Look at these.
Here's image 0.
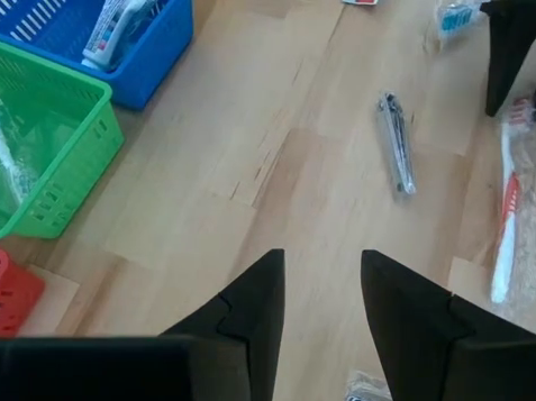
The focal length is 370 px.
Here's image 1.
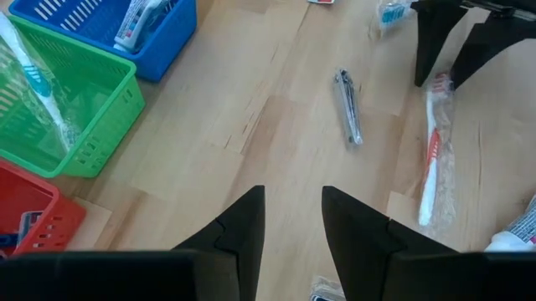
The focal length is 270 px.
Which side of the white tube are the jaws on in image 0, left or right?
right
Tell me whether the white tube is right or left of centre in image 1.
left
